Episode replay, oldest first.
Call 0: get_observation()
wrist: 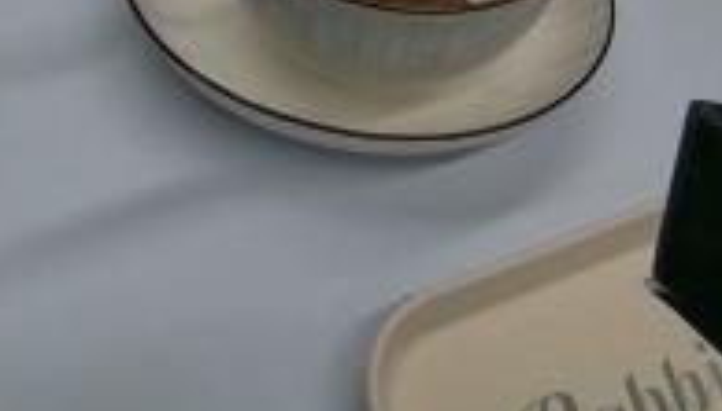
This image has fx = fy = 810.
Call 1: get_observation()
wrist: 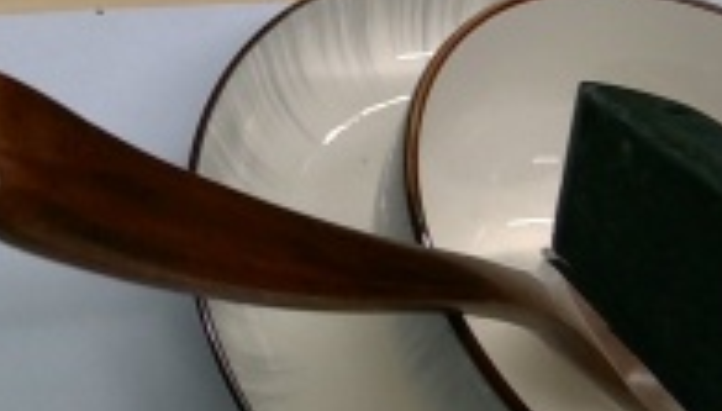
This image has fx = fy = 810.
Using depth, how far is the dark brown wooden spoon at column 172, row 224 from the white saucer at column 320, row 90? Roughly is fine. around 15 cm
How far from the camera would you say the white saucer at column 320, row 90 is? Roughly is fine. around 22 cm
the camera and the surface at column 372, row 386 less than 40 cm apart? yes
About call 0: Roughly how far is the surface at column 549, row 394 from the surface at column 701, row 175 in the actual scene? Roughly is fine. around 15 cm
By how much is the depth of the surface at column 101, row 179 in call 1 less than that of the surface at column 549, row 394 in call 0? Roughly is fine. 17 cm
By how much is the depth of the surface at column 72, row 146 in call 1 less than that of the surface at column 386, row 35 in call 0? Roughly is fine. 16 cm
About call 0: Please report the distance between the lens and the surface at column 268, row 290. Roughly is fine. around 24 cm
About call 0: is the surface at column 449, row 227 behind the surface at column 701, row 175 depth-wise yes
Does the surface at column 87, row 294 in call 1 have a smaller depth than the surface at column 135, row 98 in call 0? yes
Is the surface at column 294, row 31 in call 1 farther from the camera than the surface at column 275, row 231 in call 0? no
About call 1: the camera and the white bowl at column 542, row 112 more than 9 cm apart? yes
